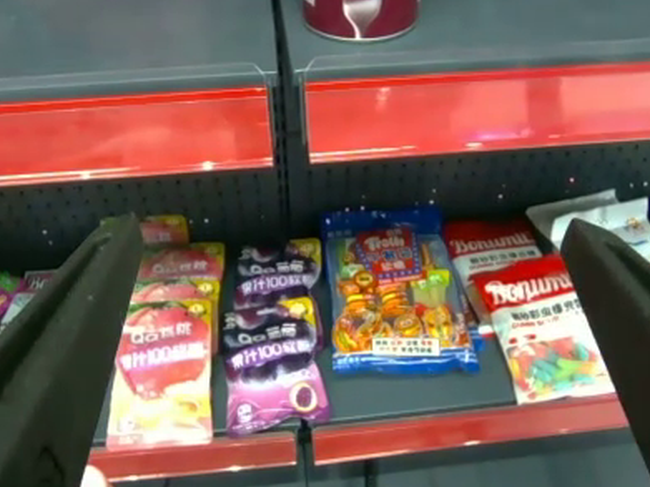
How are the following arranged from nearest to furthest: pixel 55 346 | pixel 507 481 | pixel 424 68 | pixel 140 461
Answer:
pixel 55 346 → pixel 424 68 → pixel 140 461 → pixel 507 481

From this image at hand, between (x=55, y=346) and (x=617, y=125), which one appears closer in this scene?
(x=55, y=346)

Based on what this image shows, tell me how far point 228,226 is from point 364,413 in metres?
0.310

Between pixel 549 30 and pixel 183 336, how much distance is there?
464 millimetres

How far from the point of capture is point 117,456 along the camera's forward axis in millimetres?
540

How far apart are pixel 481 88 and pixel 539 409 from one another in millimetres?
433

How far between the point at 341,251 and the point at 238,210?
0.149 meters

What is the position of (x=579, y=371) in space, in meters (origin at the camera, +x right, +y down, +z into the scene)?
(0.279, 0.141, 0.587)

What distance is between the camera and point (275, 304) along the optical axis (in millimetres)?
645

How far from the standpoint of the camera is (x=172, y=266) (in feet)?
2.241

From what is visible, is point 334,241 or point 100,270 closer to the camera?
point 100,270

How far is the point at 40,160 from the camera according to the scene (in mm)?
259

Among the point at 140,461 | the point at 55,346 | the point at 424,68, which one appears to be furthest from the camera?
the point at 140,461

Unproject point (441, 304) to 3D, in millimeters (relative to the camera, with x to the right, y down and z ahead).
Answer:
(136, 73, 628)

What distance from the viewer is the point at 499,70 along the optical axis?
26.2cm

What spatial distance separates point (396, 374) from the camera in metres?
0.593

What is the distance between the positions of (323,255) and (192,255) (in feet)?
0.564

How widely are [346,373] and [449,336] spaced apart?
0.121m

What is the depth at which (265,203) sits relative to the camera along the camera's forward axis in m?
0.703

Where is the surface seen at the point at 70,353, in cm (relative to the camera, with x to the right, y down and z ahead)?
(-4.1, 1.8, 8.5)

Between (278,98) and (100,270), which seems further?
(278,98)

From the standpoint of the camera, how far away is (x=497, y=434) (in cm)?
58.6

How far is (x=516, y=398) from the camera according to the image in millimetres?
583
